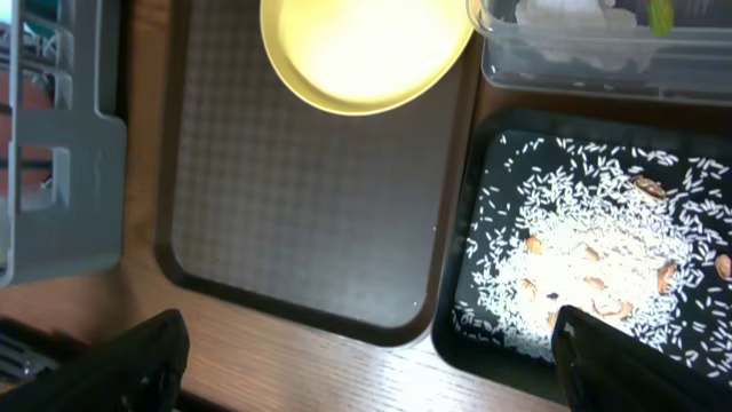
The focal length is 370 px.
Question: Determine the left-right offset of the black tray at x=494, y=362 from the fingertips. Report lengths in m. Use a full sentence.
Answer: Centering the tool tip on the black tray at x=494, y=362 calls for a sideways translation of 0.100 m right.

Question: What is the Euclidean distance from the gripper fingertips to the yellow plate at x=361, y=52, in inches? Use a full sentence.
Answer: From the end effector fingertips to the yellow plate at x=361, y=52 it is 10.6 in.

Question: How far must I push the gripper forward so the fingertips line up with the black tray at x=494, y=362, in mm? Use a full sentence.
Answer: The forward offset of the black tray at x=494, y=362 from the gripper's fingertips along the approach axis is 137 mm.

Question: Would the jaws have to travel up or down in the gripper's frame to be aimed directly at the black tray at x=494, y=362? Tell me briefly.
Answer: It's down.

